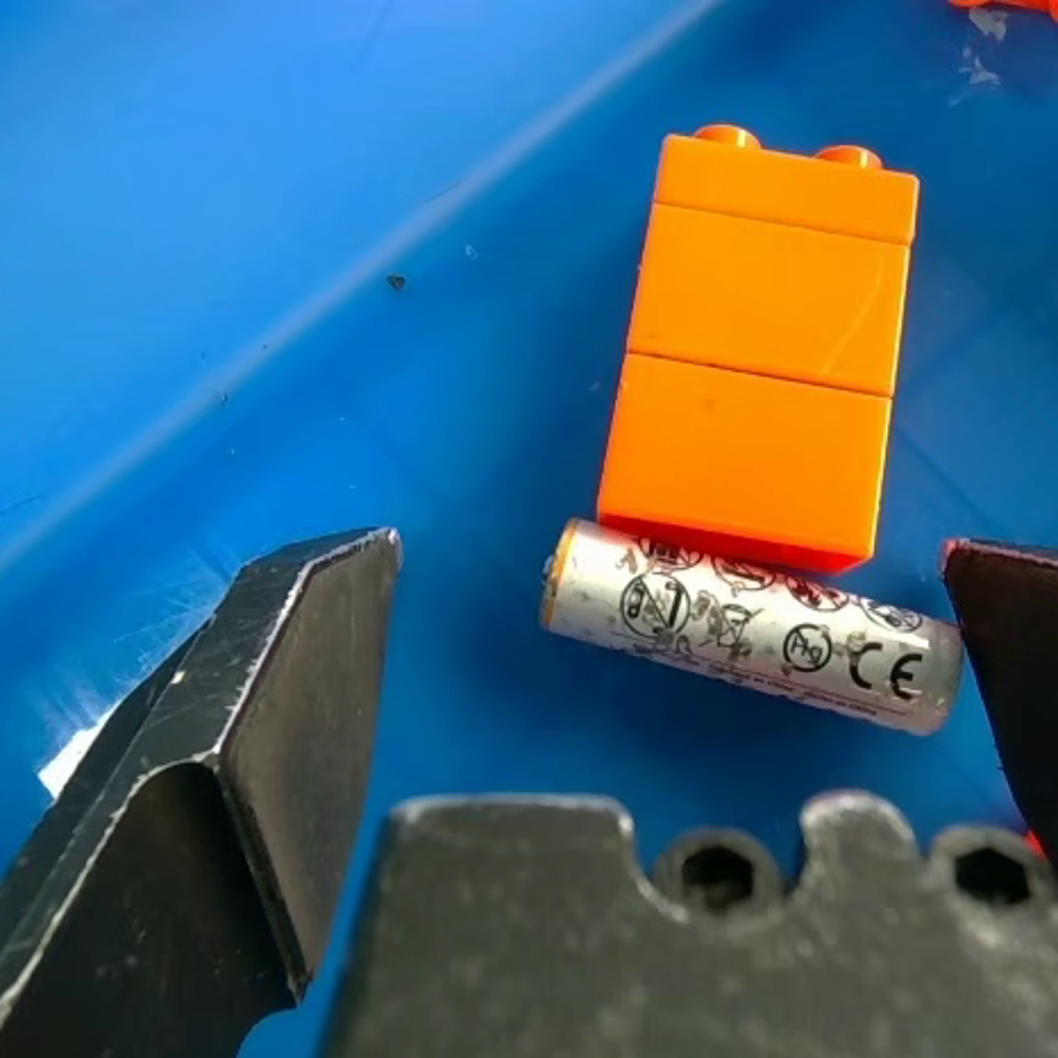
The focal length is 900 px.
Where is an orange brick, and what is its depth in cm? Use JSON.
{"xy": [761, 353], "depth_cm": 10.2}
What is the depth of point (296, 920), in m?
0.067
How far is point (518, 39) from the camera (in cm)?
12.7
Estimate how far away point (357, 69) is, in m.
0.128
